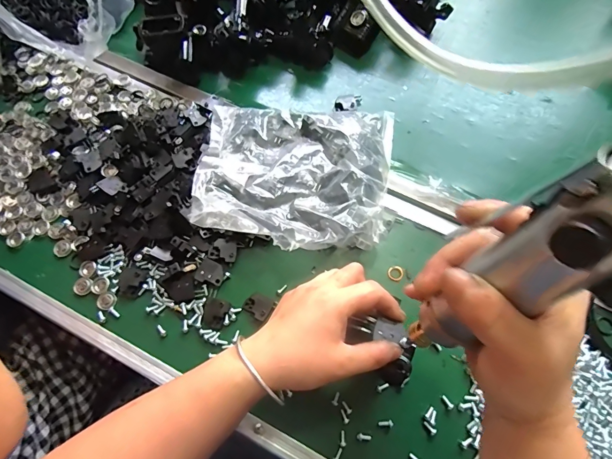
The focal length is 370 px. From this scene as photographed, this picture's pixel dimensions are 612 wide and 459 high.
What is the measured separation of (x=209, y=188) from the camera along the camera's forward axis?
349mm

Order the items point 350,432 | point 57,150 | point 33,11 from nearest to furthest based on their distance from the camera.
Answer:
point 350,432
point 57,150
point 33,11

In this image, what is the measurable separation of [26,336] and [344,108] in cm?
45.9

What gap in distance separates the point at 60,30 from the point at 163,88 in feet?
0.54

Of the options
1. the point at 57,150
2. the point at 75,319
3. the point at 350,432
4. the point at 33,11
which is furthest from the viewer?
the point at 33,11

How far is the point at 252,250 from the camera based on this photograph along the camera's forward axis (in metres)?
0.40

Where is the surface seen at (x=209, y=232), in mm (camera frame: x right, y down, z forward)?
(-101, 3, 386)

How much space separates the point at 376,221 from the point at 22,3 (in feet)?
1.71

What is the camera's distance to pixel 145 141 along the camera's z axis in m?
0.41

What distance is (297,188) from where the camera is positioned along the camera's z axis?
0.38m

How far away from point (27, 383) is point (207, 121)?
1.178ft

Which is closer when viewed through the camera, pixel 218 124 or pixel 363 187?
pixel 363 187

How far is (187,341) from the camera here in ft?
1.20

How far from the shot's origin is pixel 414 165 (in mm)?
416

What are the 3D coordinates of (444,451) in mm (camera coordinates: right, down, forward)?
(122, 196, 326)

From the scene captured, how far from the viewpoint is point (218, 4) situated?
49.2 centimetres

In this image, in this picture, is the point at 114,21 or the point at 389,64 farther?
the point at 389,64

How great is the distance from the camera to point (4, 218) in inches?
15.93

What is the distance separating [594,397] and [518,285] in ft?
0.89

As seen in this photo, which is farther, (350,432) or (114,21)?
(114,21)

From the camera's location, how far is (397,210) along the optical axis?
405 millimetres

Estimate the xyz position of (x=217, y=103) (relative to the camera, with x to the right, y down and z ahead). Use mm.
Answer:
(-105, -149, 437)

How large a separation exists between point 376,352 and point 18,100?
51.4cm
